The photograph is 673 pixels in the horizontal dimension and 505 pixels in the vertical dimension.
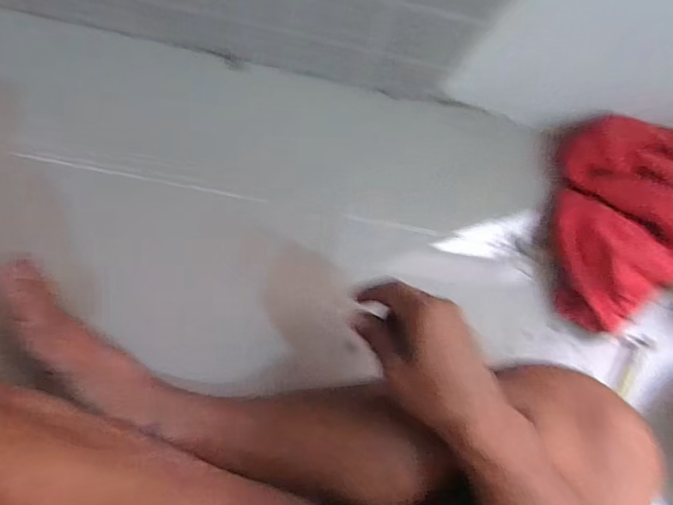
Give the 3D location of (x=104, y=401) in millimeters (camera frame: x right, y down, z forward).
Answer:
(-206, 132, 444)

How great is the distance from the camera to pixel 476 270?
61.2cm

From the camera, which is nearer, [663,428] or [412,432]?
[412,432]

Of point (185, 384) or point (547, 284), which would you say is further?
point (547, 284)

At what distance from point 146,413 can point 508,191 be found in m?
0.467

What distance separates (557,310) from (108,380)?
486mm

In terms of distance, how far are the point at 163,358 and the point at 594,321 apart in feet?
1.542

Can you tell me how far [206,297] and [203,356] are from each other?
0.061 m

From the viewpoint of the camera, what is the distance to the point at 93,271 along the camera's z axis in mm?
518

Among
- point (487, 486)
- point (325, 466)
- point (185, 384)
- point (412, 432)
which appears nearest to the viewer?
point (487, 486)

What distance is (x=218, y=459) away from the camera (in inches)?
18.00

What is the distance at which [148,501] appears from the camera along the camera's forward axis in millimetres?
418

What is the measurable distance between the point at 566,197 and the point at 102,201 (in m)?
0.503

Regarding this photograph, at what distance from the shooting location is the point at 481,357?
0.378 m

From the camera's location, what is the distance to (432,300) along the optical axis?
0.395 m

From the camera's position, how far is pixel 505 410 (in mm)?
364

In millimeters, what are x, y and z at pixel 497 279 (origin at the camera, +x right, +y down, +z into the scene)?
(191, 32, 589)

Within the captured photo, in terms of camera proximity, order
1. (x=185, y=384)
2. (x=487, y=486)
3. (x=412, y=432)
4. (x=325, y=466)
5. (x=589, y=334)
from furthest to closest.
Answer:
(x=589, y=334) → (x=185, y=384) → (x=325, y=466) → (x=412, y=432) → (x=487, y=486)

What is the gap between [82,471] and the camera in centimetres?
38.6

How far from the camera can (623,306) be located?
21.23 inches

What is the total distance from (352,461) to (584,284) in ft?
1.049

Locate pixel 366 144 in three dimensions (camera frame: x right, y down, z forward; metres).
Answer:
(0.039, -0.143, 0.660)

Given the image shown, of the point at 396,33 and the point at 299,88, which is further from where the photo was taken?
the point at 299,88
